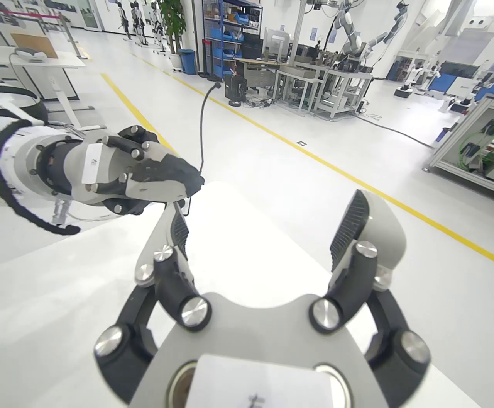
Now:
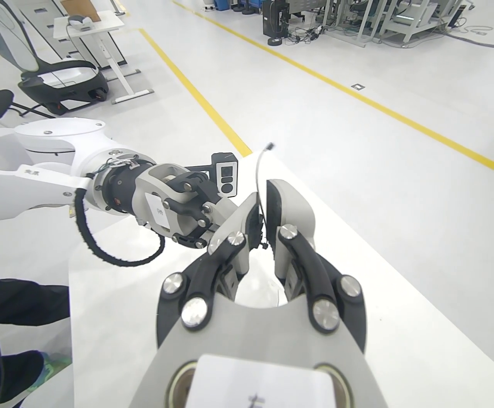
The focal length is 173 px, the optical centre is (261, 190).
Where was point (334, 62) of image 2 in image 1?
[283, 124]
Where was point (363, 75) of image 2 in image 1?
[305, 136]
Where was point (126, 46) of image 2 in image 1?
[82, 85]
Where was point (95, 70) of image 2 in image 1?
[36, 99]
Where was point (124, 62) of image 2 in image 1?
[76, 97]
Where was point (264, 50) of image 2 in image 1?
[226, 108]
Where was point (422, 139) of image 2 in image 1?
[351, 185]
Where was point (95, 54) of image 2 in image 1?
[40, 85]
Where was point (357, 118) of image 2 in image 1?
[303, 166]
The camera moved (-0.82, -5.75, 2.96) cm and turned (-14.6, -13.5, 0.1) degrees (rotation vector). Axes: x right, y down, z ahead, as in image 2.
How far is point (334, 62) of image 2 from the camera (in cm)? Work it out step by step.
Same point in image 1: (283, 124)
Lens distortion: small
Corrected for the turn = (283, 124) rotated by (14.6, 13.5, -0.1) degrees = (334, 59)
Shift in y = 59 − 62 = -3 px, too small to triangulate
Estimated depth ≈ 246.5 cm
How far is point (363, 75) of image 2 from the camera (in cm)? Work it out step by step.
Same point in image 1: (305, 136)
Lens distortion: small
Corrected for the turn = (305, 136) rotated by (14.6, 13.5, -0.1) degrees = (362, 73)
Shift in y = 73 − 75 = -2 px, too small to triangulate
Estimated depth ≈ 221.8 cm
